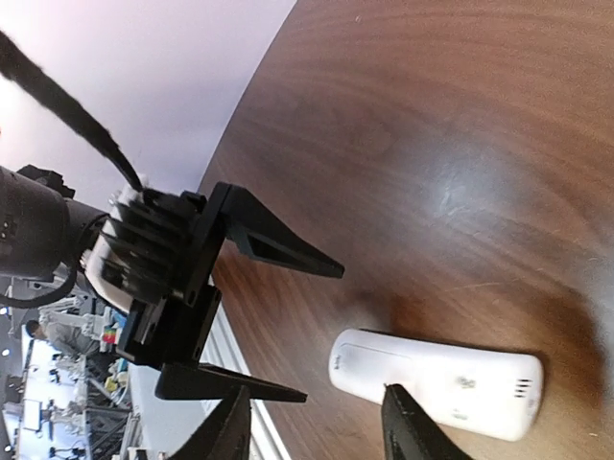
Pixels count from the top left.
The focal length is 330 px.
Prompt: quick q: pixel 414,347 under 15 inches from the cam? True or false?
Response: True

Prompt: quick q: pixel 432,410 under 8.1 inches from the cam? True or false?
Response: True

Prompt: quick q: pixel 340,329 under 6.3 inches from the cam? True or false?
Response: False

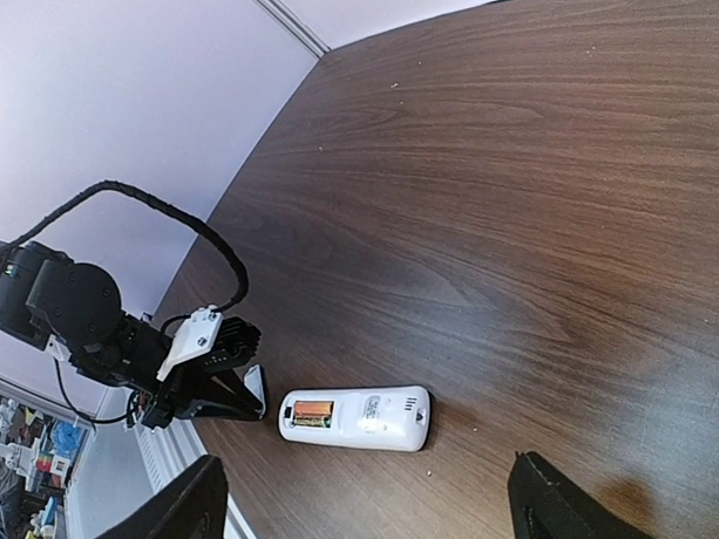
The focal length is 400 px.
Prompt: quick q: pixel 481,15 under 10 inches from the cam? True or false?
Response: False

Prompt: quick q: pixel 536,394 under 21 inches from the cam? True or false?
Response: True

Prompt: quick q: pixel 289,407 under 20 inches from the cam? True or false?
Response: True

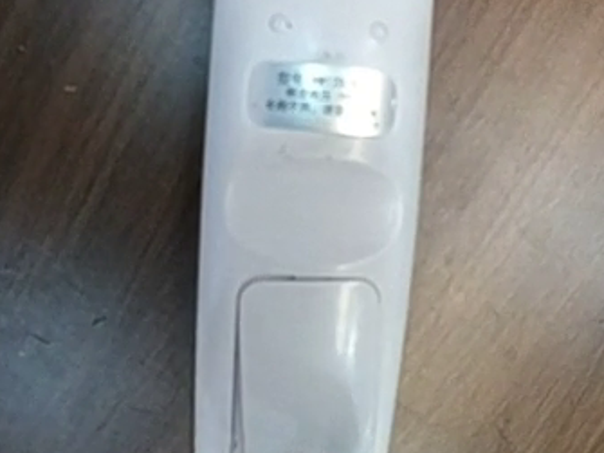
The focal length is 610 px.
Prompt: quick q: pixel 262,190 under 5.6 inches from the cam? True or false?
Response: True

Prompt: quick q: pixel 47,109 under 2 inches from the cam? True or false?
Response: False

Prompt: quick q: pixel 401,80 under 6 inches from the cam? True or false?
Response: True

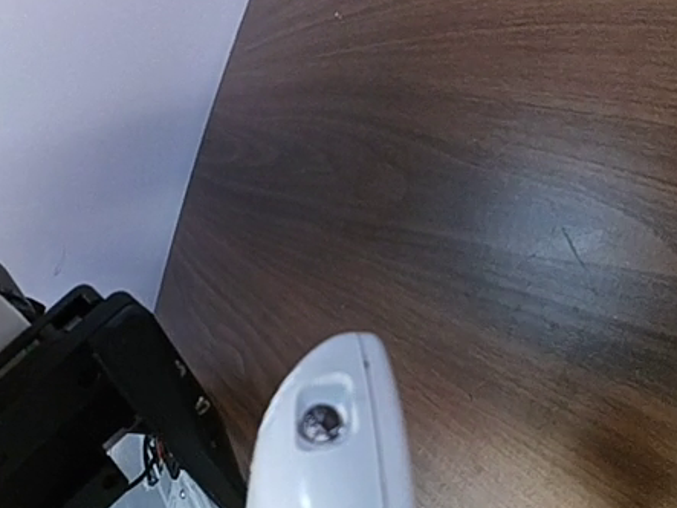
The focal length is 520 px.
Prompt: quick q: pixel 280,467 under 5 inches from the cam? True or false?
Response: True

Prompt: quick q: pixel 370,210 under 20 inches from the cam? True or false?
Response: True

Prompt: quick q: pixel 142,49 under 38 inches from the cam? True or false?
Response: True

